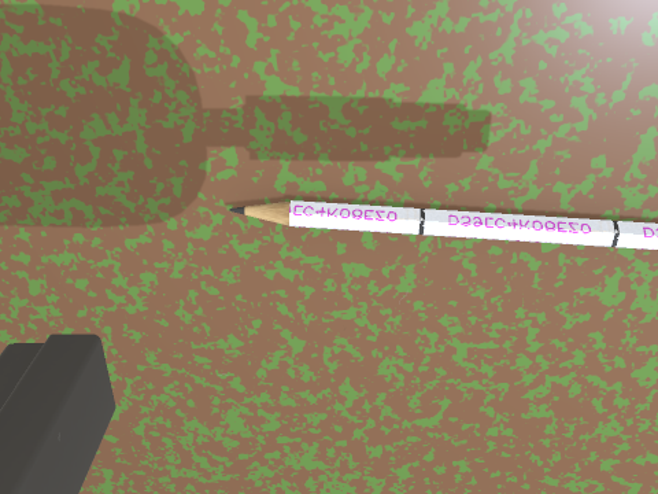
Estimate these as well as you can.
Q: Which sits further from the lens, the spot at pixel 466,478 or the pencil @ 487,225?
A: spot at pixel 466,478
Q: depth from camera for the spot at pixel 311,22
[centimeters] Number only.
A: 17.7
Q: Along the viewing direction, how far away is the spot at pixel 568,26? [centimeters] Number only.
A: 17.3
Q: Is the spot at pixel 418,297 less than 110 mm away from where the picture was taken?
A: no
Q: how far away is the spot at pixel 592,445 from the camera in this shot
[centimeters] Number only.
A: 24.5
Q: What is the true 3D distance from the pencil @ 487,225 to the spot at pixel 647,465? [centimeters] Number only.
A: 13.2
